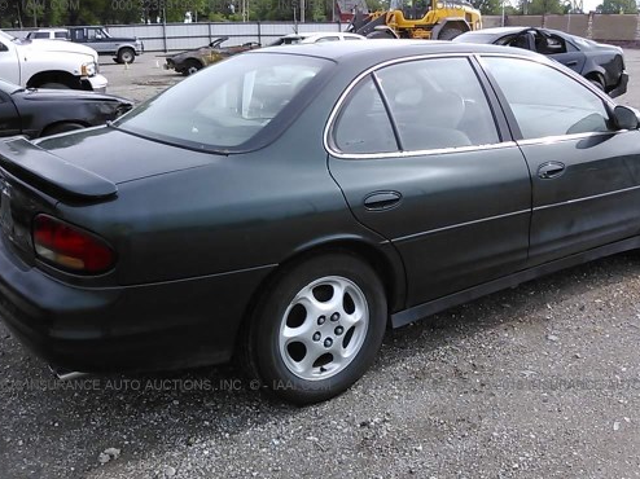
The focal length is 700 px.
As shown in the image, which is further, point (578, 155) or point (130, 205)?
point (578, 155)

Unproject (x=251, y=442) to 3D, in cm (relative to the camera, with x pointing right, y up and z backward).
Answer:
(-28, -84, -290)

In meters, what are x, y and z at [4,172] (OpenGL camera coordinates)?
(-1.38, 0.29, -3.12)

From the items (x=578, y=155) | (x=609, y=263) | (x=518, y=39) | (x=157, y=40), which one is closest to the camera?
(x=578, y=155)

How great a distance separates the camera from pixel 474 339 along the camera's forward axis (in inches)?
148

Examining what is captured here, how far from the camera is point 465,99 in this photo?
365cm

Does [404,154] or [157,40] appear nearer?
[404,154]

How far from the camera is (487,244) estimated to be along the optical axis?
3527 millimetres

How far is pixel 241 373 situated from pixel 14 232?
3.70 feet

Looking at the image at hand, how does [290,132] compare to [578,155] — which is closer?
[290,132]

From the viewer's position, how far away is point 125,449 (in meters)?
2.86

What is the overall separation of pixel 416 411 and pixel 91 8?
7252cm

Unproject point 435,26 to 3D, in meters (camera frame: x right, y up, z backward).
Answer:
(4.13, 7.59, -24.56)

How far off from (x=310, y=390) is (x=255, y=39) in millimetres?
40225

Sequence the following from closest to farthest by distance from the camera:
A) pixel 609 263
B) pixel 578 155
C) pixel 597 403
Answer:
pixel 597 403, pixel 578 155, pixel 609 263

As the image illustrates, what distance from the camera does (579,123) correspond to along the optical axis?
4.07 m

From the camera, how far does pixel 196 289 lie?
2.70m

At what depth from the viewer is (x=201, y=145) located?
10.1 feet

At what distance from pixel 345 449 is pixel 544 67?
259cm

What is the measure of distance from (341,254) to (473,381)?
946mm

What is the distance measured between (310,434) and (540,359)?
4.38 ft

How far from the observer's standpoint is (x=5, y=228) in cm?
314

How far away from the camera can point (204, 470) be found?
108 inches
